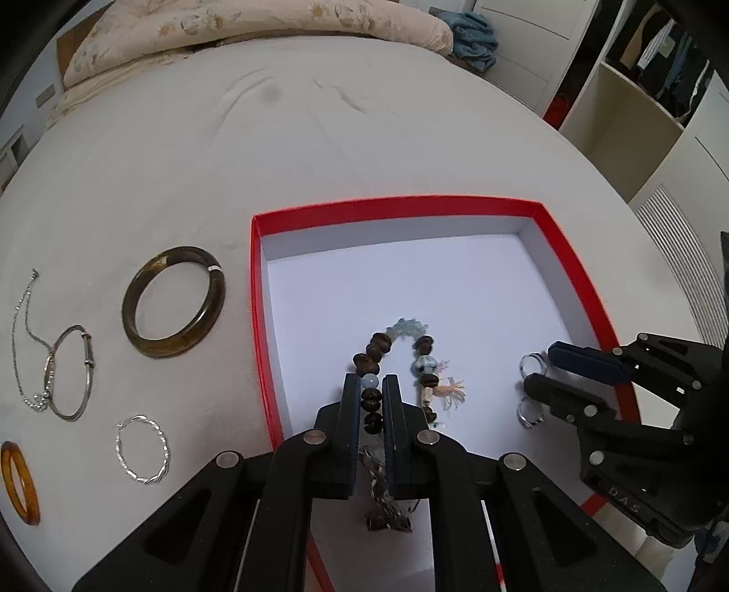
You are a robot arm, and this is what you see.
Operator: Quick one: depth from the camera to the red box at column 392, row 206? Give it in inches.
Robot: 6.1
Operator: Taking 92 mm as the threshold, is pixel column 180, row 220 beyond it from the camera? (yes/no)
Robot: Yes
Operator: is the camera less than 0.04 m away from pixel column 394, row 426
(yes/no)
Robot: No
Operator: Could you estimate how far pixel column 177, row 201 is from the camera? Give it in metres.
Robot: 0.179
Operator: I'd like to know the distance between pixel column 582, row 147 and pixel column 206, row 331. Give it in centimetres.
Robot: 182.0
